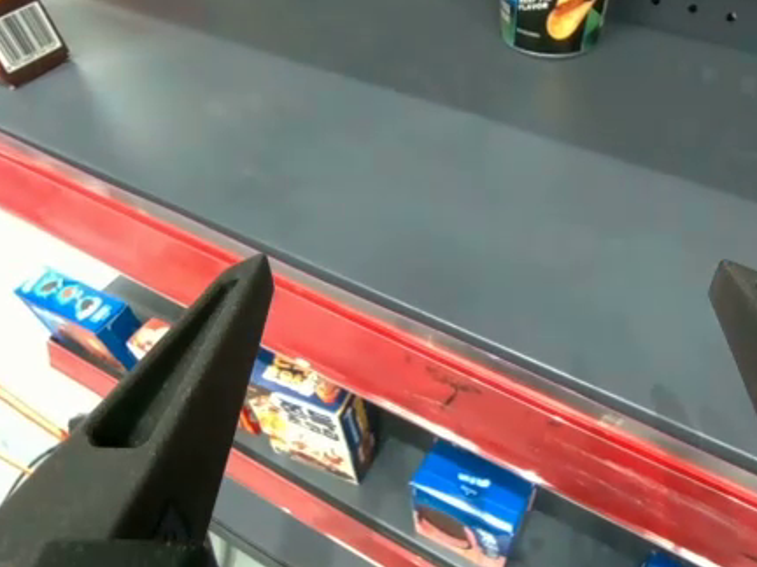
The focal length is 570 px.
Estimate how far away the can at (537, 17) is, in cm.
39.5
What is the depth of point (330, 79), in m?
0.380
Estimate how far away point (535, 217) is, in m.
0.307
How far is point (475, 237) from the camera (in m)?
0.298
